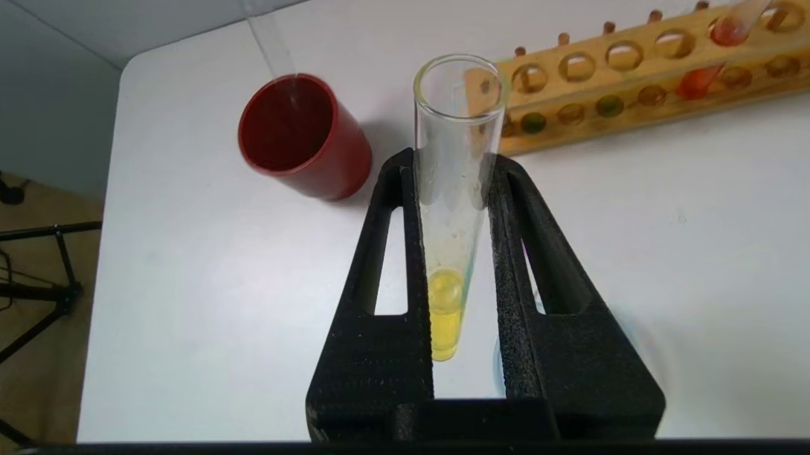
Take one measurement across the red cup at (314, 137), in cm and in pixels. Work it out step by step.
Actual size: about 10.9 cm
Edges: (247, 104), (371, 165)
Apparent size = sqrt((371 - 247)^2 + (165 - 104)^2) = 138 px
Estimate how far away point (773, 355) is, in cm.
30.2
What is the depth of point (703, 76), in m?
0.326
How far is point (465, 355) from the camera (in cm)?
35.3
